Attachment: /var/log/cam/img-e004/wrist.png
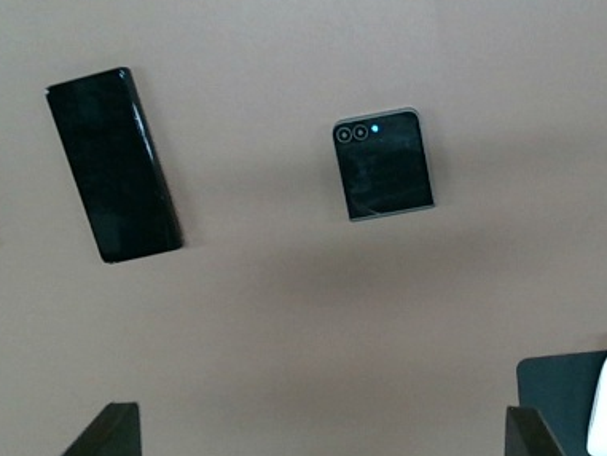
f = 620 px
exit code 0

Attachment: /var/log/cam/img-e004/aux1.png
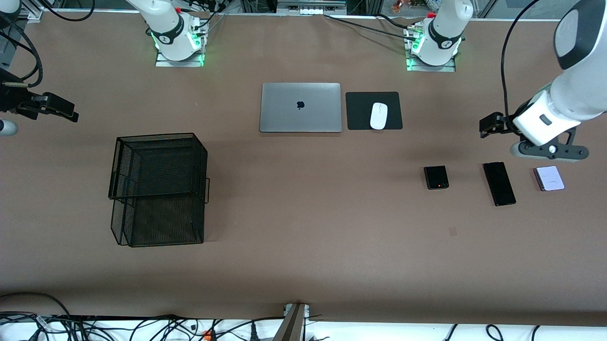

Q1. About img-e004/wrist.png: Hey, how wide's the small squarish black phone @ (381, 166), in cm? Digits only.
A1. 7.1

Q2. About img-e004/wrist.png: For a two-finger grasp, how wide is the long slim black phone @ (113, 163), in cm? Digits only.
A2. 7.4

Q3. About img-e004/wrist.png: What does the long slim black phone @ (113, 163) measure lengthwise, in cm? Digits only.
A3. 15.6

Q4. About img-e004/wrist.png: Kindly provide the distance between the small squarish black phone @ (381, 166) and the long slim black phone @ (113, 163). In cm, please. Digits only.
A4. 22.1

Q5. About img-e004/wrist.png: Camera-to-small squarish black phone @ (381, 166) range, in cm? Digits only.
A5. 50.4

